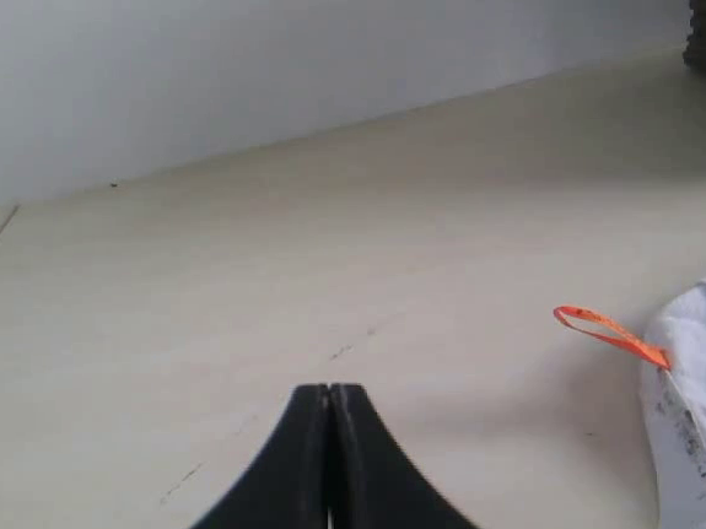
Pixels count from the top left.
forward gap from fingertips along the gripper's pointing direction to the white cloth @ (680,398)	15 cm.
forward gap from fingertips along the gripper's pointing direction to the orange tag	17 cm.
the white cloth side relative to gripper (left/right)	Right.
L/R offset from the jaws to the orange tag	17 cm right.
